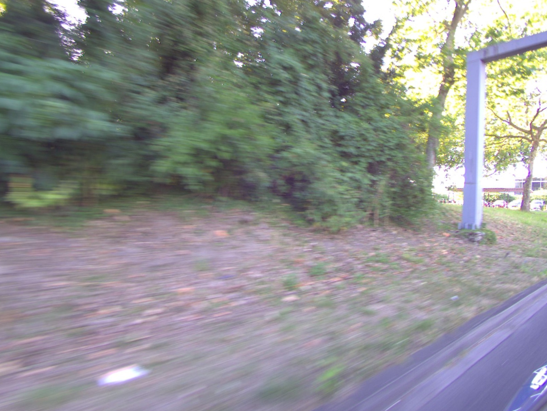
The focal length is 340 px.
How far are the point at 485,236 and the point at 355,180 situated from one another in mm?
4638

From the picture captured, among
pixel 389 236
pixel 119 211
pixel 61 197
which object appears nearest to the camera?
pixel 61 197

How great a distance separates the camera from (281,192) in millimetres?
8454

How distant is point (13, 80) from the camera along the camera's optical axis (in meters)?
3.59

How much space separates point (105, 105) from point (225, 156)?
2072 millimetres

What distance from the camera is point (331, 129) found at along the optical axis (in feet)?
31.4

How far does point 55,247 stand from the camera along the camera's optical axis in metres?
4.23

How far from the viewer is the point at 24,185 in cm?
417

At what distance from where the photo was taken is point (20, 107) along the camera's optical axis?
3811 millimetres

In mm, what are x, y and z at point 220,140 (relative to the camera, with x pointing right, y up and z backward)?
(-842, 1001, -5479)

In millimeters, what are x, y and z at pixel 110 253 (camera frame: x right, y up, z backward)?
(-2101, -594, -4403)

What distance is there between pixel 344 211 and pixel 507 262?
3.95m

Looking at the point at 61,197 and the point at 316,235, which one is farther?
the point at 316,235

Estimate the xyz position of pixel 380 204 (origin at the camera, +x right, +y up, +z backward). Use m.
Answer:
(3.11, 0.03, -9.99)

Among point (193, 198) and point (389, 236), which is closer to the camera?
point (193, 198)

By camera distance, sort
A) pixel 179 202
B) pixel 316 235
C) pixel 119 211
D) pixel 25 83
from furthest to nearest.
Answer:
pixel 316 235
pixel 179 202
pixel 119 211
pixel 25 83

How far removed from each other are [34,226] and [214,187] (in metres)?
3.45

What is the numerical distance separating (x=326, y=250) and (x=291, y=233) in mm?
741

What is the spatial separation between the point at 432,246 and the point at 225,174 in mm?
5441

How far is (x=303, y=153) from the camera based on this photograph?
7.31 meters

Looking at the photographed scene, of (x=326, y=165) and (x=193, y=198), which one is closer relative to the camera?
(x=193, y=198)

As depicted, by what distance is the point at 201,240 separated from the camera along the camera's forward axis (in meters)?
5.16

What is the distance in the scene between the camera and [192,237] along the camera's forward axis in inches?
205
